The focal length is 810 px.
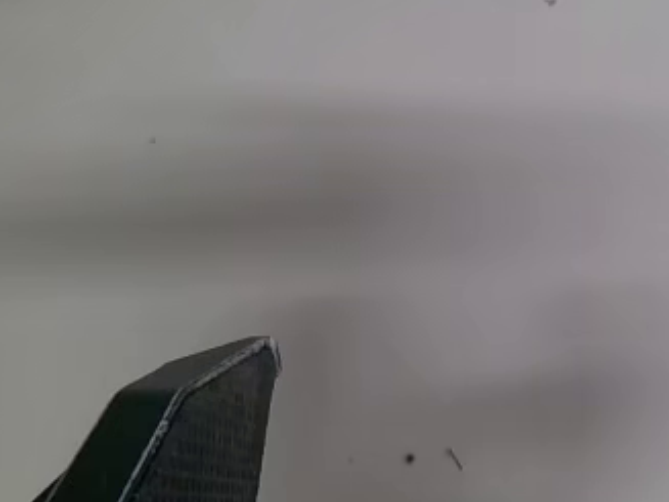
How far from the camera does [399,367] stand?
153 millimetres

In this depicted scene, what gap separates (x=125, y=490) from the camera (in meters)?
0.065

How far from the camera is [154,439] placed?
0.228 feet

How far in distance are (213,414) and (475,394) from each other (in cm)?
8.3

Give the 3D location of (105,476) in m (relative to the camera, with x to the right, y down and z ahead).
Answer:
(-0.018, 0.018, 0.067)

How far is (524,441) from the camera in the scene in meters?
0.150

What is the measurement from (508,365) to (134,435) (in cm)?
10.1

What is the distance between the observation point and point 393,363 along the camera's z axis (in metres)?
0.154

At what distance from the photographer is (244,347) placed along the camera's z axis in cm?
9.3

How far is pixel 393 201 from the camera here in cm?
17.0

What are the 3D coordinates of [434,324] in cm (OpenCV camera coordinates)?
(2.0, 1.5, 15.9)

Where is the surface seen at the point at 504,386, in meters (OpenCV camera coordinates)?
(0.033, 0.027, 0.155)

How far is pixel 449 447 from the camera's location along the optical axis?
5.79 inches

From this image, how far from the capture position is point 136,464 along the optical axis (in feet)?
0.221
